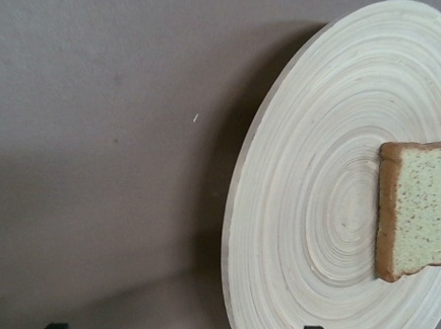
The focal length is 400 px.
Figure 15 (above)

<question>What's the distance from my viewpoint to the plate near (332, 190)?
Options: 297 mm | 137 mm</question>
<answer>297 mm</answer>
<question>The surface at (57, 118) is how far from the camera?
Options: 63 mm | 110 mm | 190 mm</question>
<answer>190 mm</answer>
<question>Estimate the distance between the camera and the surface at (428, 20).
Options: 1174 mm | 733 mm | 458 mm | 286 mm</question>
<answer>286 mm</answer>
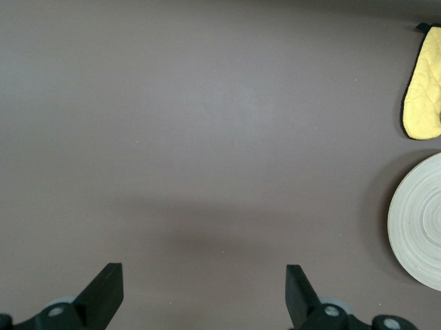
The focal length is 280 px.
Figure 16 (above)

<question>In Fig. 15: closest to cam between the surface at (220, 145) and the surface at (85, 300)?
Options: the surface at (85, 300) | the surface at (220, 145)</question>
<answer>the surface at (85, 300)</answer>
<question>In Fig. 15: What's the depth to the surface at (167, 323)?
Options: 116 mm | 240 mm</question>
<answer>240 mm</answer>
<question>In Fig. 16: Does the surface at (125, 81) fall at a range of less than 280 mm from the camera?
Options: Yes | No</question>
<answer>No</answer>
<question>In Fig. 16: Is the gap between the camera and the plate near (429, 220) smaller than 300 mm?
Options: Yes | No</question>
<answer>No</answer>
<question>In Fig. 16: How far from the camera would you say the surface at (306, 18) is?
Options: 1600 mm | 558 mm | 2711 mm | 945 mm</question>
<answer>558 mm</answer>
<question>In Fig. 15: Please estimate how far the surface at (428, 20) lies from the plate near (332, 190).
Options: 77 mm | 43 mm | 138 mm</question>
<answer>138 mm</answer>
